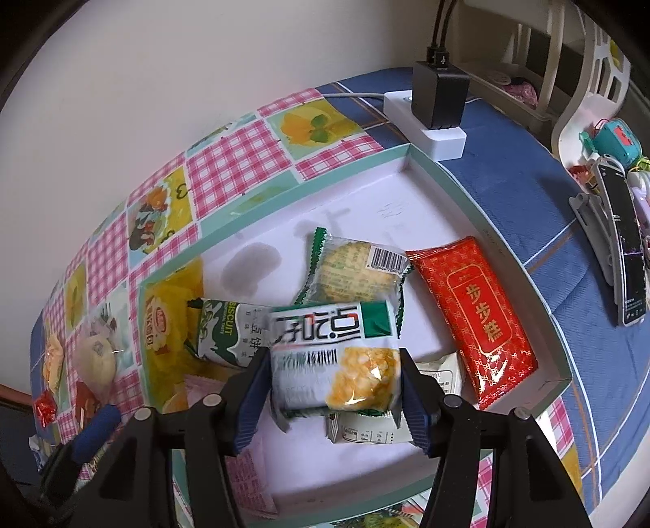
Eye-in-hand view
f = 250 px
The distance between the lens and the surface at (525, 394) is 4.9 inches.
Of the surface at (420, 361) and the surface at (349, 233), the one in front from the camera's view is the surface at (420, 361).
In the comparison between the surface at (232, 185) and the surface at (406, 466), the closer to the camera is the surface at (406, 466).
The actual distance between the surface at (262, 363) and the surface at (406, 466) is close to 4.9 inches.
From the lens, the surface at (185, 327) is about 6.3 inches away.
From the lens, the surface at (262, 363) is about 3.8 inches away.
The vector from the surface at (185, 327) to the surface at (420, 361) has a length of 6.6 inches.
